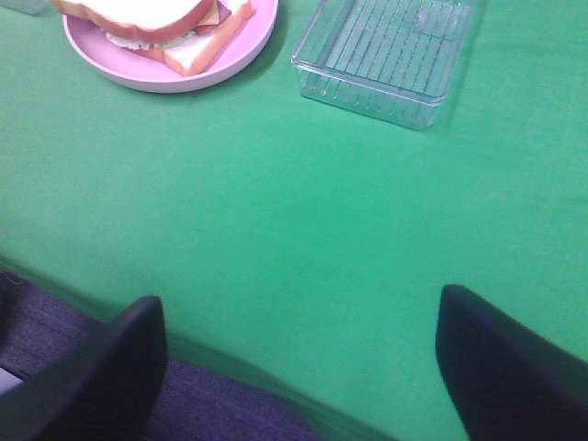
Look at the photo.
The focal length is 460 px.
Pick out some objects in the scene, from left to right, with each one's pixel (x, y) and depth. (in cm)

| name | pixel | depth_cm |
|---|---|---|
| pink plate | [124, 67] | 43.6 |
| sandwich | [186, 36] | 43.2 |
| clear plastic container | [392, 61] | 44.9 |

